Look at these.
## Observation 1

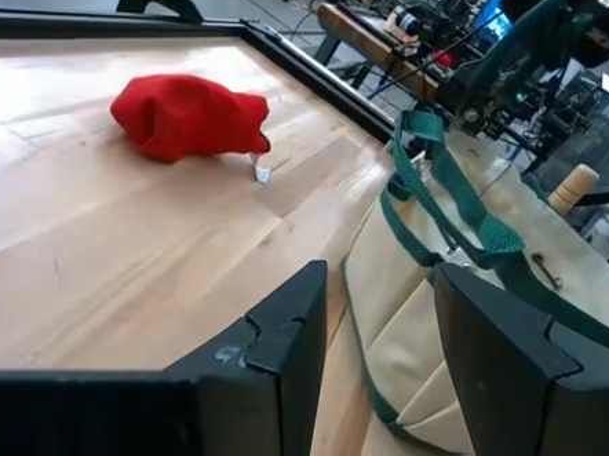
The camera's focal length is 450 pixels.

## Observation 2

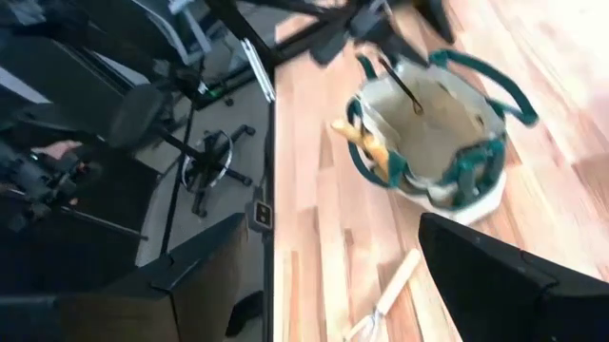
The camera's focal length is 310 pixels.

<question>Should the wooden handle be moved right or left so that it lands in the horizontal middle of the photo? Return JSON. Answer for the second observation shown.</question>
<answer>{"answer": "left"}</answer>
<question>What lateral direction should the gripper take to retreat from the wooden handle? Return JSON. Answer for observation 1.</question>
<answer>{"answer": "left"}</answer>
